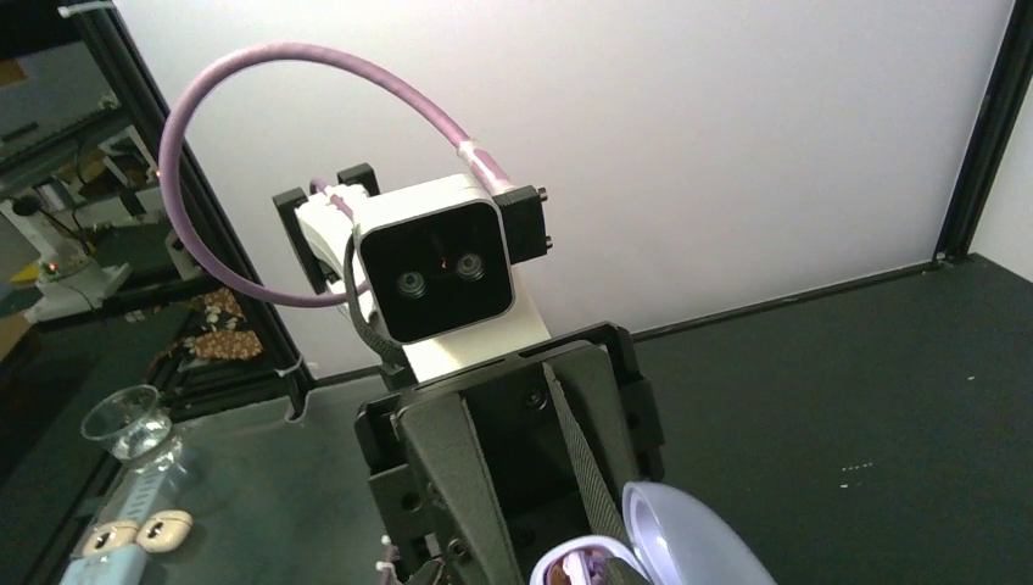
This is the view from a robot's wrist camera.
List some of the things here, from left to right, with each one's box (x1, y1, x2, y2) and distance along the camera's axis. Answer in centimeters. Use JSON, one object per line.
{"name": "clear glass bowl", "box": [80, 385, 179, 468], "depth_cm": 68.2}
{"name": "beige round object", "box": [135, 509, 192, 553], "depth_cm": 58.8}

